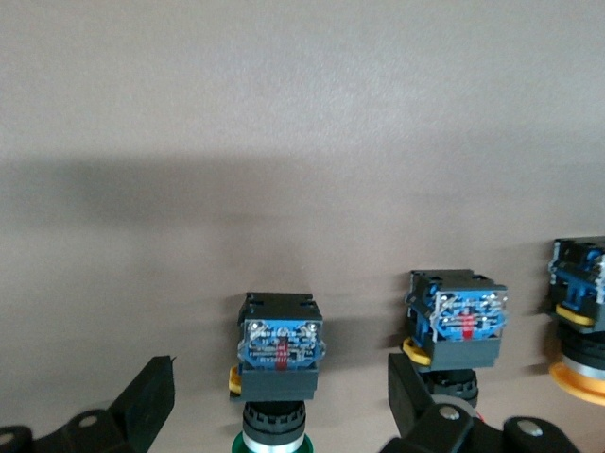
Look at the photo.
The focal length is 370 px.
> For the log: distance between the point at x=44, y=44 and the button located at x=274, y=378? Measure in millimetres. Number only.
160
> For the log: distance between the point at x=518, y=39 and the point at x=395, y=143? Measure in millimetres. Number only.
72
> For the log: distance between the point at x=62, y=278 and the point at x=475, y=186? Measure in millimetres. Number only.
193
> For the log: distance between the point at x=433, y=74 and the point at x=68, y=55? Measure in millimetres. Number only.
150
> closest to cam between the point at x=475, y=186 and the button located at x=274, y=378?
button located at x=274, y=378
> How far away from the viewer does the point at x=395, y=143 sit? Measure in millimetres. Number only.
165
